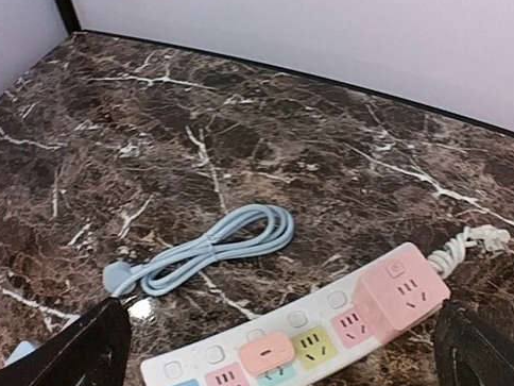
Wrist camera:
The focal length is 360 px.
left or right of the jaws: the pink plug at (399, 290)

Right

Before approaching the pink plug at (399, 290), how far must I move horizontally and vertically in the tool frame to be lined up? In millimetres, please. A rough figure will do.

95 mm to the right, 139 mm down

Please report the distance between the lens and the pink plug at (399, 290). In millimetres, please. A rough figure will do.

About 269 mm

